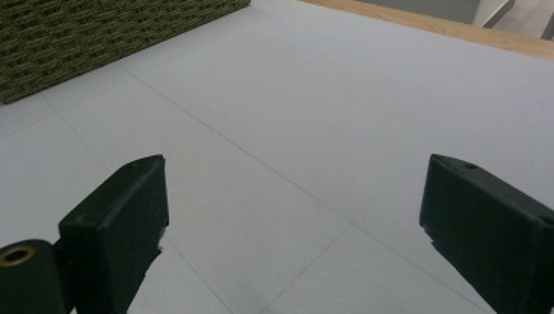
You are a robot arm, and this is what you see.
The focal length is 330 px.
Say whether the surface at (415, 178) is located less than 0.41 m from the camera that shot this. Answer yes or no. Answer: yes
Range to the surface at (420, 85)? [metres] Answer: 0.33
Could you estimate how far the surface at (417, 204) is from the camera? [metres] Answer: 0.23
At what distance from the camera does the surface at (55, 166) appear? [metres] Answer: 0.28
I need to know if the surface at (163, 275) is closer than 0.5 m to the camera. Answer yes or no. Answer: yes
